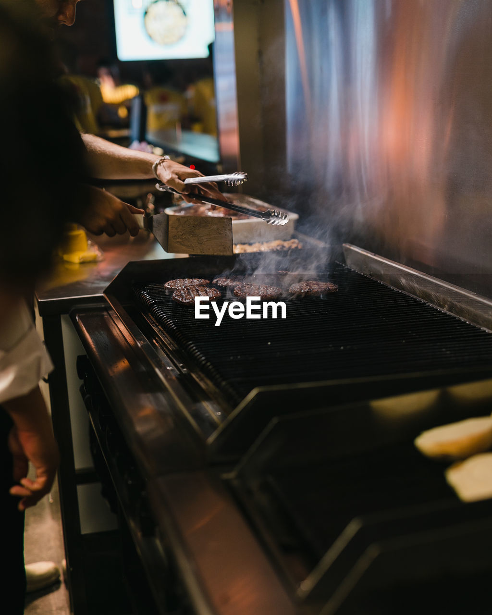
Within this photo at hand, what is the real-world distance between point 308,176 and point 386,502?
2.27 metres

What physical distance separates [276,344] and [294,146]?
1.85m

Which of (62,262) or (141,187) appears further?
(141,187)

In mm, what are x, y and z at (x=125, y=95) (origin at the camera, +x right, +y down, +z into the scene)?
(-1766, -3094, 8789)

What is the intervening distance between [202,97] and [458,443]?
8015 mm

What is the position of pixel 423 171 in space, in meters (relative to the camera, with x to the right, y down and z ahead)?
(0.60, -0.46, 2.02)

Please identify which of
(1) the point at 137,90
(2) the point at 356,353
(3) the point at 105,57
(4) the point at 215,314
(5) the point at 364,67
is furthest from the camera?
(3) the point at 105,57

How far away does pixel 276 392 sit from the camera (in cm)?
97

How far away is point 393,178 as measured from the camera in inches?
87.7

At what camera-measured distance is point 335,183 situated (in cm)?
268

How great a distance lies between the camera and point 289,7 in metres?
2.88

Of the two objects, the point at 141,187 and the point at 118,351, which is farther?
the point at 141,187

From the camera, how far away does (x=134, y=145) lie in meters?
4.03

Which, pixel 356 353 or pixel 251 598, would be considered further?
pixel 356 353

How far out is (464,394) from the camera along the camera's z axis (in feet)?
3.31

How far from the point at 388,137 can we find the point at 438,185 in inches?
14.8

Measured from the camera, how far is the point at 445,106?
1851 mm

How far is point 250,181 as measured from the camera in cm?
331

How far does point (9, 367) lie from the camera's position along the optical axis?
3.76ft

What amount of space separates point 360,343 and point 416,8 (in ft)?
3.94

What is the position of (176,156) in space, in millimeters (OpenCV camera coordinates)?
(-585, -1270, 5070)

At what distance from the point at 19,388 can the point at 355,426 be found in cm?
64

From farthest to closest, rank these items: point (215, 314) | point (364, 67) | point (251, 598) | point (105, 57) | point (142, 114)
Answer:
point (105, 57)
point (142, 114)
point (364, 67)
point (215, 314)
point (251, 598)
